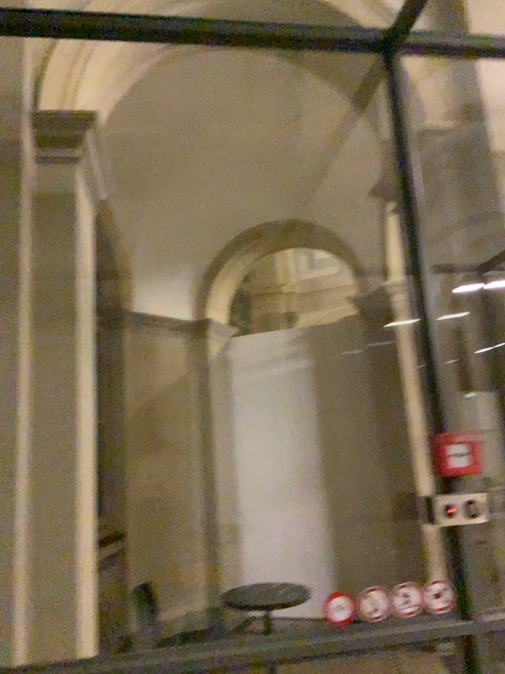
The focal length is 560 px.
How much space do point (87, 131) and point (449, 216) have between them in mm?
1785

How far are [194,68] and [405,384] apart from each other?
2.89 m

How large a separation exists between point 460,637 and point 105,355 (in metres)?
1.62

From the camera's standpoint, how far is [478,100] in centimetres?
273

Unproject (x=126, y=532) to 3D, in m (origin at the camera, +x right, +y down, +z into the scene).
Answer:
(-0.37, 0.59, 1.65)

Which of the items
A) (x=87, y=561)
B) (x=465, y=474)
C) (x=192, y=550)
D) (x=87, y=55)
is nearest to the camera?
(x=192, y=550)

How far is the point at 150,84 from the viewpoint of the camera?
152 inches

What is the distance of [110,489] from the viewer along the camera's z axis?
1746mm

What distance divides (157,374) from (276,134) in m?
3.52

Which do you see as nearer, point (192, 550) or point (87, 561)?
point (192, 550)

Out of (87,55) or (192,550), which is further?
(87,55)

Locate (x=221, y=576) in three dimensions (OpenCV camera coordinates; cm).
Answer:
(-9, 75, 169)

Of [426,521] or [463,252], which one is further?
[463,252]

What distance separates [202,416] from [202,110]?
11.0ft

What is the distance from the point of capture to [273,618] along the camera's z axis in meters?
1.70

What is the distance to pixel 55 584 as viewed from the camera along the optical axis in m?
2.05

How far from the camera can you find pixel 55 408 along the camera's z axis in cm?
217

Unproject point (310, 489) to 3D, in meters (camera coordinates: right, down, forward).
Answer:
(0.18, 0.50, 1.75)

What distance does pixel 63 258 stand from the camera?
7.48ft

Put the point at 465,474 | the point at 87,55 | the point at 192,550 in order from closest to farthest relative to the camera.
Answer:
the point at 192,550, the point at 465,474, the point at 87,55

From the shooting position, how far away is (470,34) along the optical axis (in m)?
2.20

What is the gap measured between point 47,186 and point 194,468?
1402 millimetres

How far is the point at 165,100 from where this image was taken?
13.8 ft
